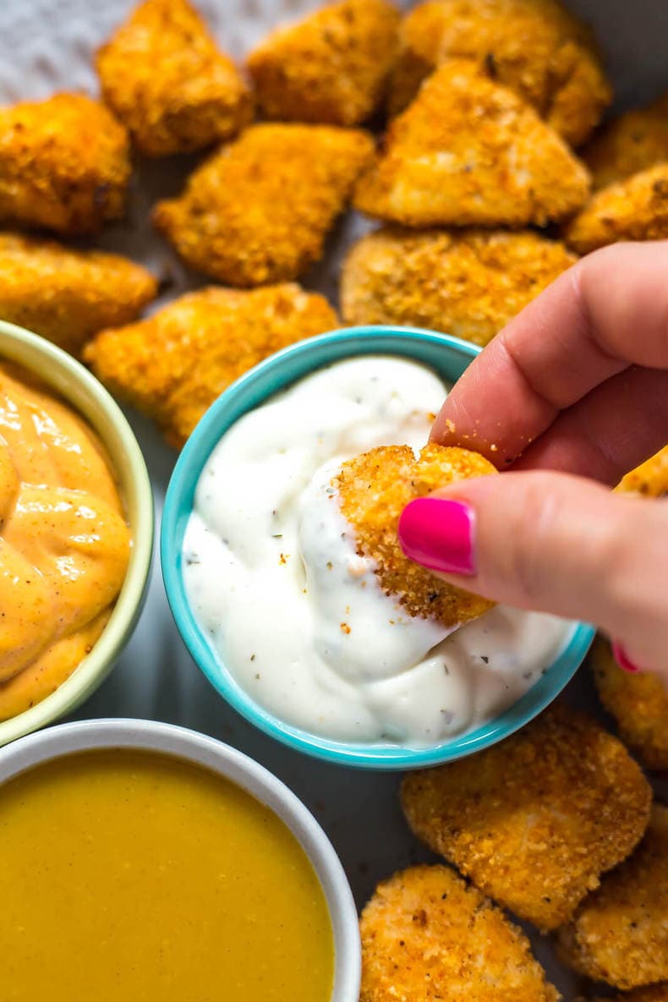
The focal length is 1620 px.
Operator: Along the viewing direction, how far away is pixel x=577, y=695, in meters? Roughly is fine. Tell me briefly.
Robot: 0.34 m, roughly.
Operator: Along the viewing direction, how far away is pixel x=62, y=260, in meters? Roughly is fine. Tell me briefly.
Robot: 0.33 m, roughly.
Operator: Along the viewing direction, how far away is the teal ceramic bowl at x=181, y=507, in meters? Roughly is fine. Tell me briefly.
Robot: 0.30 m, roughly.
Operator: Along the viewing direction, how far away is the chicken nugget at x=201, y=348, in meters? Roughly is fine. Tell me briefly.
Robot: 0.32 m, roughly.
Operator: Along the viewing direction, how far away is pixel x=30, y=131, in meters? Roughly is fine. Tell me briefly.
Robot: 0.32 m, roughly.
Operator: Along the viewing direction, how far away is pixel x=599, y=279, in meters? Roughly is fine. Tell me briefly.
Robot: 0.28 m, roughly.
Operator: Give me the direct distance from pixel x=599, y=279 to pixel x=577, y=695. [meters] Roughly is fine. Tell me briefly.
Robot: It comes to 0.10 m.
